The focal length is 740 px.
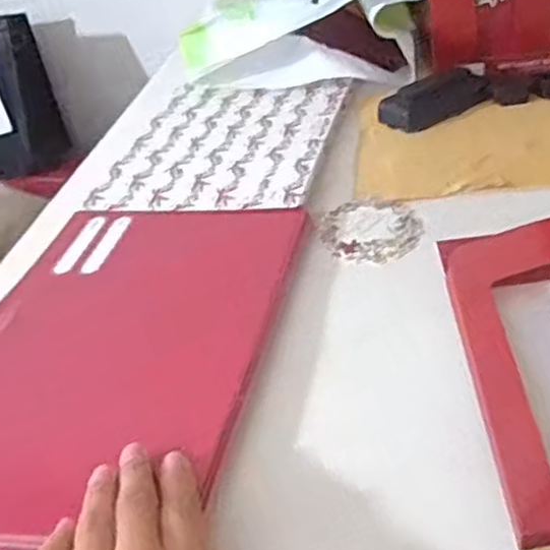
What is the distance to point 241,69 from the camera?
73.9 centimetres

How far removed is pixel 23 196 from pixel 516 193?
1.888ft

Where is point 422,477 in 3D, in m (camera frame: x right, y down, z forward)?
(0.071, 0.095, 0.360)

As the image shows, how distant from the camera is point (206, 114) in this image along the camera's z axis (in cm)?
69.0

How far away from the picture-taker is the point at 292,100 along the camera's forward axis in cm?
69.3

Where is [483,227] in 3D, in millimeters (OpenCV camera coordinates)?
(142, -32, 494)

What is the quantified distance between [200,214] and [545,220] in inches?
9.65

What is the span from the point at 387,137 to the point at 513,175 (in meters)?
0.120

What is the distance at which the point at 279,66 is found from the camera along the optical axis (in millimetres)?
719

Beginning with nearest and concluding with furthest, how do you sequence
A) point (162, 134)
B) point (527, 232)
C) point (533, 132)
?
point (527, 232) < point (533, 132) < point (162, 134)

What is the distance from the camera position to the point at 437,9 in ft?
2.167

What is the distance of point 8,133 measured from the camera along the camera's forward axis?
984 mm

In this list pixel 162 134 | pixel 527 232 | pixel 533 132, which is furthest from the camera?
pixel 162 134

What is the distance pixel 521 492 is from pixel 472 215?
9.31 inches

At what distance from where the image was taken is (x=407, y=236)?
1.676 feet

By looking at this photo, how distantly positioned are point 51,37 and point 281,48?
45.4cm

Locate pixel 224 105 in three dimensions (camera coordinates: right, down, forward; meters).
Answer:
(-0.049, -0.162, 0.703)

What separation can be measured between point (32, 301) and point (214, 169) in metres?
0.175

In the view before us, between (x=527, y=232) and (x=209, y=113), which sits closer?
(x=527, y=232)

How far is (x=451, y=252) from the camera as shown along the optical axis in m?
0.483

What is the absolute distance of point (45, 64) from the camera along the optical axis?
1052 millimetres

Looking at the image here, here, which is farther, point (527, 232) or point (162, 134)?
point (162, 134)
